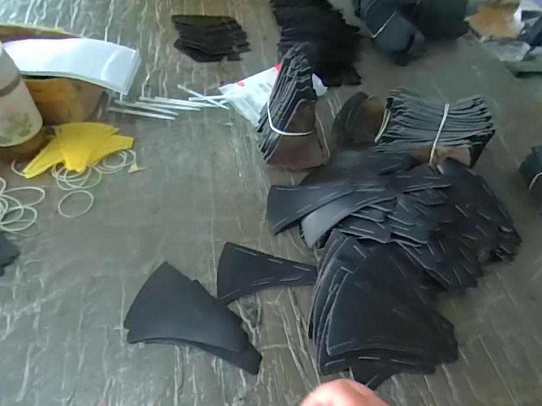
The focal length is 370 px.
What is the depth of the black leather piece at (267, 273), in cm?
45.6
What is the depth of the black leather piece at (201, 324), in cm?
41.2
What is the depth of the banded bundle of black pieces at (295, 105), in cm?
55.5
